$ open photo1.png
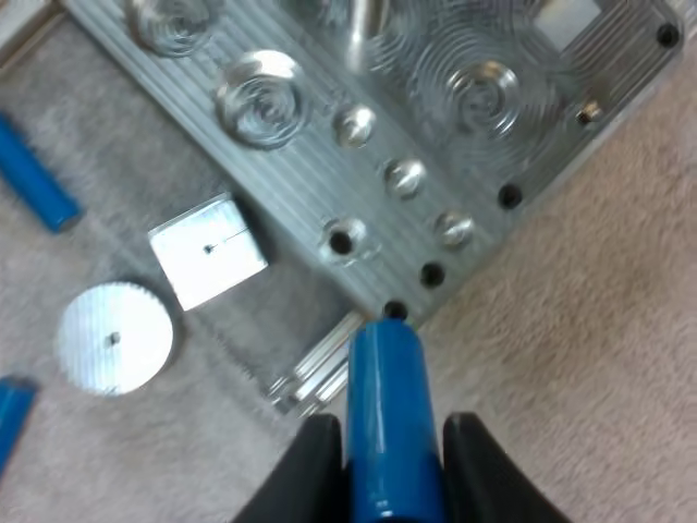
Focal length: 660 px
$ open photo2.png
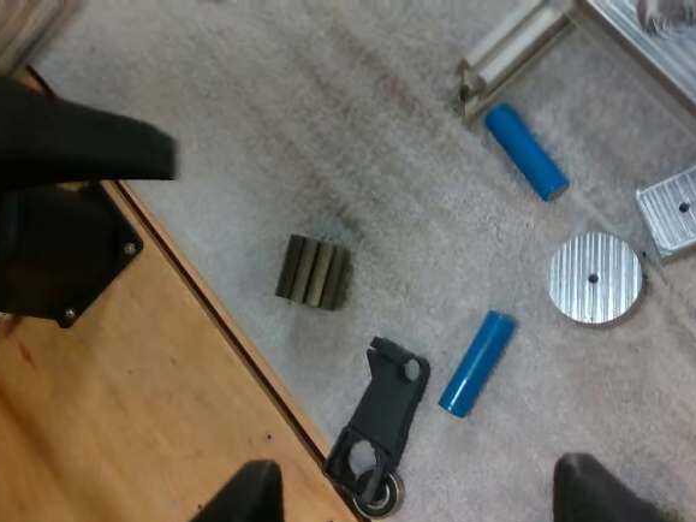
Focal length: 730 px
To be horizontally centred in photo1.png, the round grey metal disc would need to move right.
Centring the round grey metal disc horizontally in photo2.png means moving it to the left.
